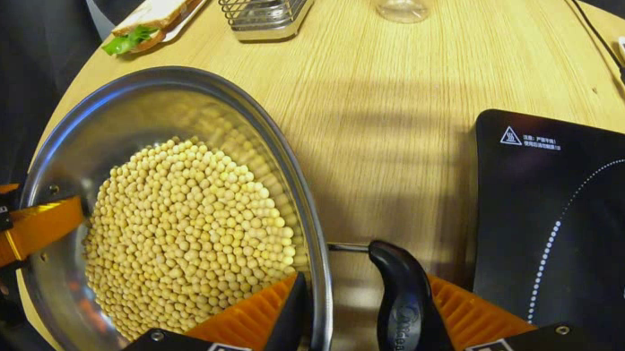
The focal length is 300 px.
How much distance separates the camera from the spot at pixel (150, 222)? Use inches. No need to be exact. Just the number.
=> 7
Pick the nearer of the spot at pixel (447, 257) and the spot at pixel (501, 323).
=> spot at pixel (501, 323)
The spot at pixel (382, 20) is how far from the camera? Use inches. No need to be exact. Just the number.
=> 10
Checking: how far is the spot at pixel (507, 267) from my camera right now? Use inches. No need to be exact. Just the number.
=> 4
